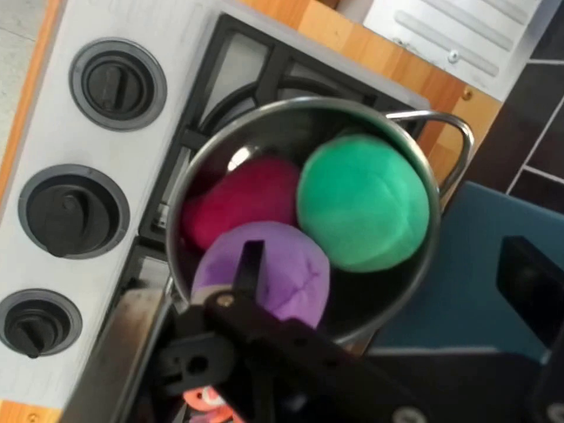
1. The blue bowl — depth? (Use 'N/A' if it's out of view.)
N/A
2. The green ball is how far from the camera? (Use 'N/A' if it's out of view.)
17.1 centimetres
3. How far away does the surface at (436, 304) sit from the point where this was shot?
21.8 centimetres
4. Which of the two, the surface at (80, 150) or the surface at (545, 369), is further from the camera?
The surface at (80, 150)
